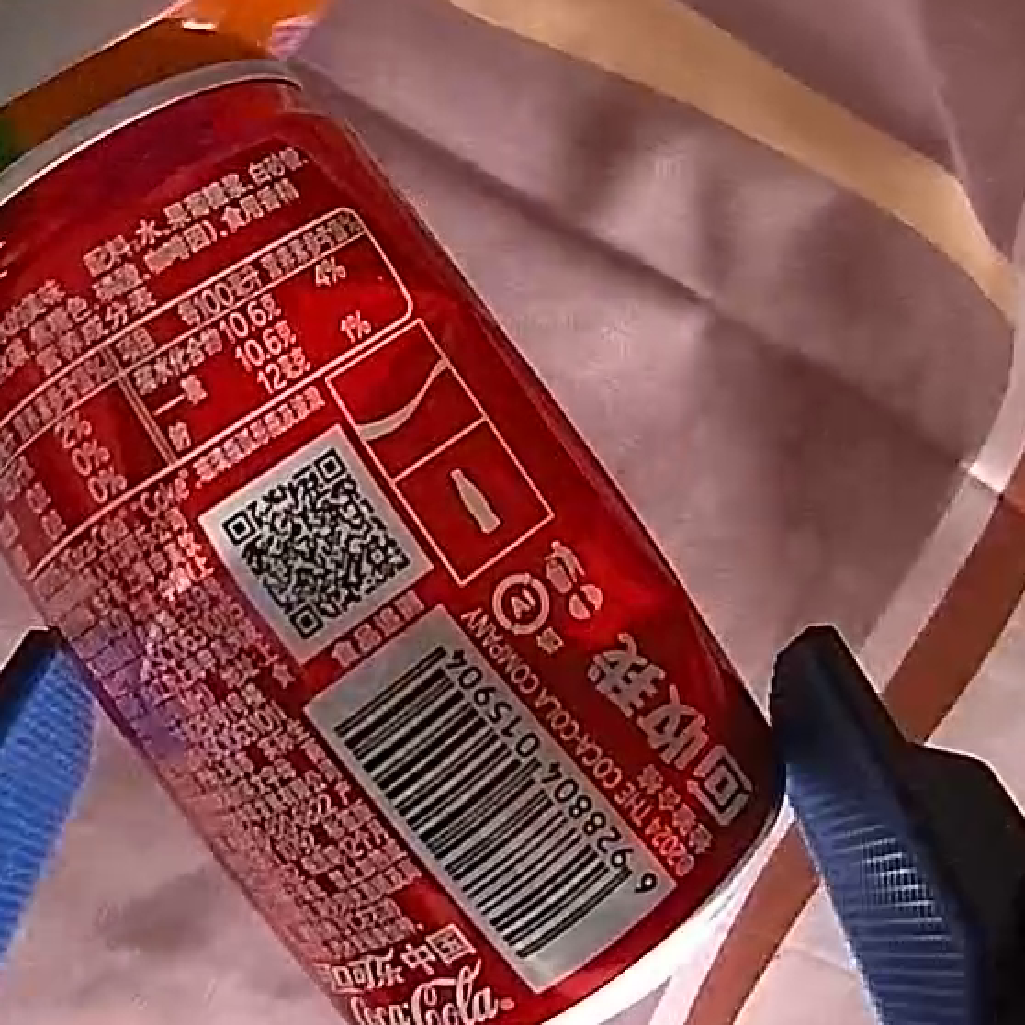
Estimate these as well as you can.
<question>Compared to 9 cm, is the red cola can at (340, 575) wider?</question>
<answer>Nope.</answer>
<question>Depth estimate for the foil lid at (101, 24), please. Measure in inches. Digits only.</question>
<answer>3.9</answer>
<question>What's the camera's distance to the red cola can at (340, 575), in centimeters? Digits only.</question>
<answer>9.0</answer>
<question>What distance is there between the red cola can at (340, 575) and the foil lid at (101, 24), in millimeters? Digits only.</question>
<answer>55</answer>
